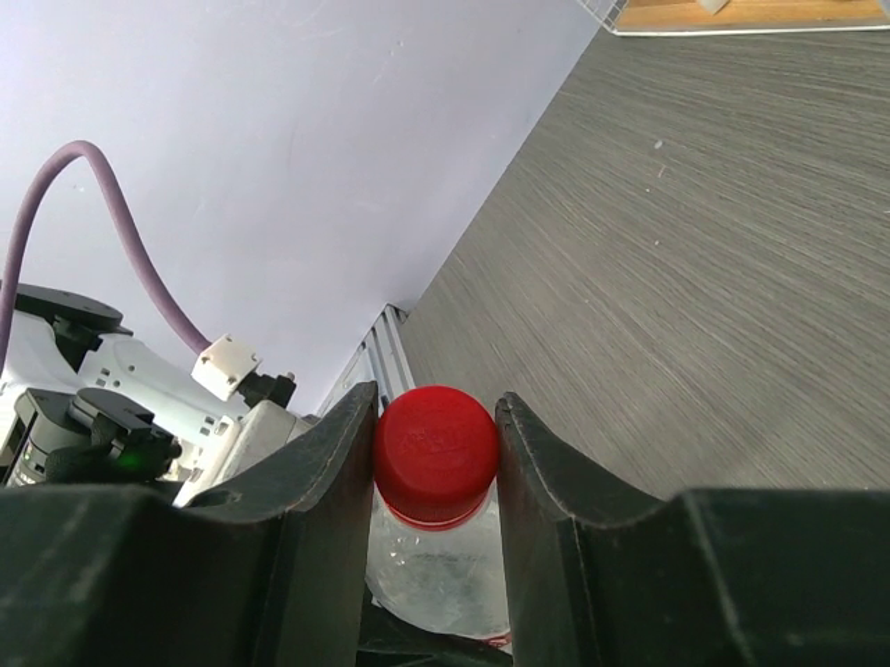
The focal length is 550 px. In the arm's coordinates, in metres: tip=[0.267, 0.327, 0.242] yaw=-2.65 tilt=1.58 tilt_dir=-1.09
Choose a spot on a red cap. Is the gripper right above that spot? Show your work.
Red cap: at (437, 434)
Where the gripper would land: (818, 563)
Gap right in the picture ≈ 0.014 m, after correcting for the viewing angle (in raw pixels, the point is left of the landing spot)
Gap up in the picture ≈ -0.021 m, after correcting for the viewing angle (in raw pixels, the point is above the landing spot)
Picture right, in the arm's axes = (cos(yaw), sin(yaw)) = (cos(-2.65), sin(-2.65)) = (-0.882, -0.472)
Picture up, in the arm's axes = (-sin(yaw), cos(yaw)) = (0.472, -0.882)
Move = gap right · picture right + gap up · picture up = 0.014 · (-0.882, -0.472) + (-0.021) · (0.472, -0.882) = (-0.022, 0.012) m
New position = tip + move = (0.267, 0.327) + (-0.022, 0.012) = (0.245, 0.339) m
Distance to move = √((-0.022)² + 0.012²) = 0.025 m
Lined up (within 0.02 m)? 0.025 ≥ 0.02, so no
